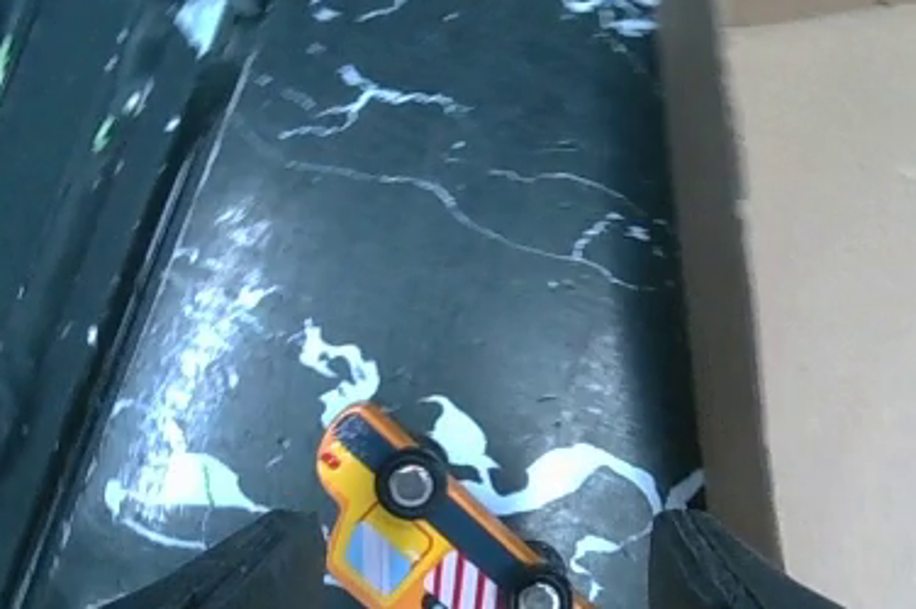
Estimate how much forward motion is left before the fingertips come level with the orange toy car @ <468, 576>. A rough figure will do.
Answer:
Around 1 in forward.
